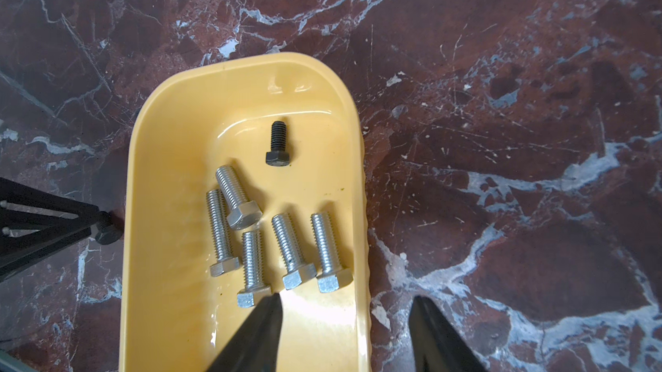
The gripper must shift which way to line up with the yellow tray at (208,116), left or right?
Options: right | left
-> left
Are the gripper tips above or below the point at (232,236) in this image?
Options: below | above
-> below
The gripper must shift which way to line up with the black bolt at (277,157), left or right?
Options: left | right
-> left
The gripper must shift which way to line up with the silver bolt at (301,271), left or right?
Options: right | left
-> left
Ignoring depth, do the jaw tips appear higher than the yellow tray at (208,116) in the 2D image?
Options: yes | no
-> no
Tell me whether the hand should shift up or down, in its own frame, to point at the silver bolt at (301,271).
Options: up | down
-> down
